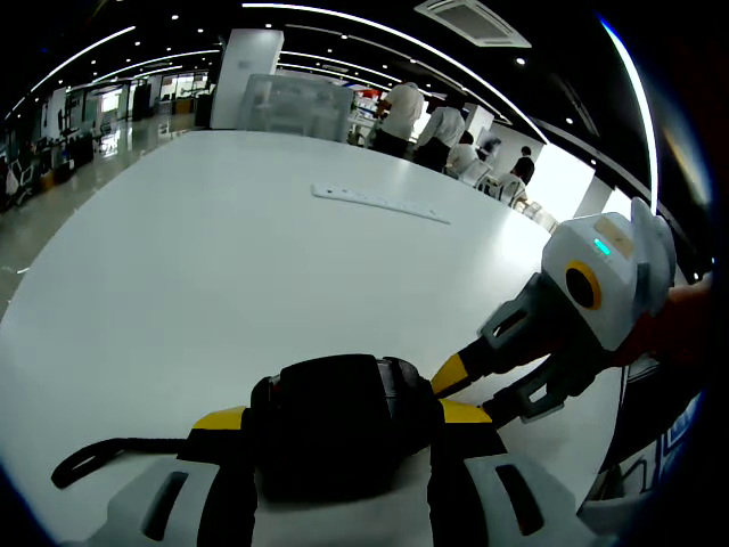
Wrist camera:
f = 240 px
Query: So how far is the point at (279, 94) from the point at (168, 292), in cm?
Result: ~95 cm
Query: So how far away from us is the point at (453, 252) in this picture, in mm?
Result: ~378 mm
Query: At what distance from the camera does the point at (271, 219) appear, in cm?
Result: ~29 cm
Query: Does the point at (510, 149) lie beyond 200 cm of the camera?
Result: yes
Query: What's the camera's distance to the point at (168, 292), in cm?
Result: ~17 cm
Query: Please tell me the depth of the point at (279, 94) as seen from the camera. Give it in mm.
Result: ~704 mm
